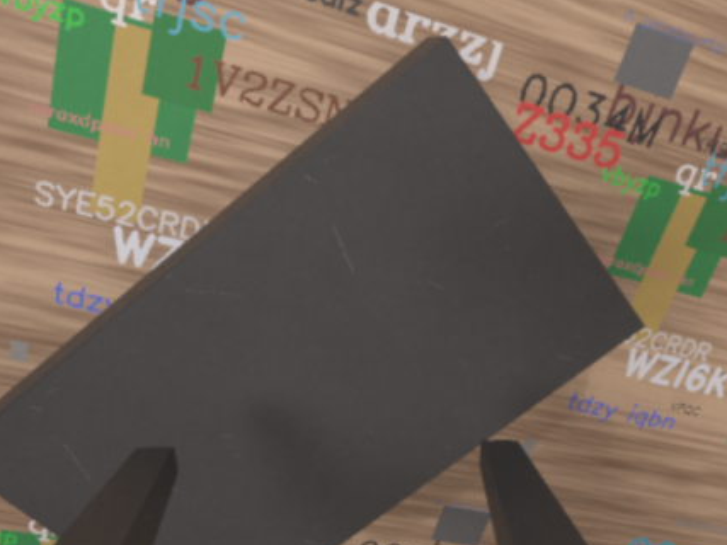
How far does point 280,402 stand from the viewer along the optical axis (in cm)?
18.5

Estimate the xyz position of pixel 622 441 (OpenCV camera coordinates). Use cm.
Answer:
(10.2, 6.7, 23.8)

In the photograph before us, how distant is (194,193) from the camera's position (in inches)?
7.45

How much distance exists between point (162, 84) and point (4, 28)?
0.043m

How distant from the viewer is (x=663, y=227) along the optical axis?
208mm

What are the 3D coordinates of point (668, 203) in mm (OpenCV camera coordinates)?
(103, -23, 205)

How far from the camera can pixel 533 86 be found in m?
0.188

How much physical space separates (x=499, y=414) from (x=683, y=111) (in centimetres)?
11.4

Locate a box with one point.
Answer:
(317, 344)

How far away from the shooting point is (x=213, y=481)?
192 mm

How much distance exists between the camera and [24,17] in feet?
0.554

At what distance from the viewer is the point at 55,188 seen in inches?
7.28

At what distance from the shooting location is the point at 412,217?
16.9cm
